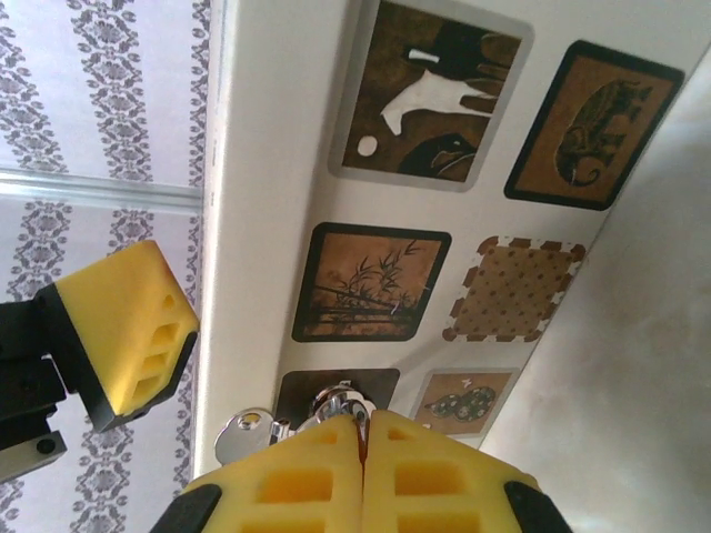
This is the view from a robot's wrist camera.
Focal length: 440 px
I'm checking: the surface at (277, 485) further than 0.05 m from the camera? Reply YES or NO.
YES
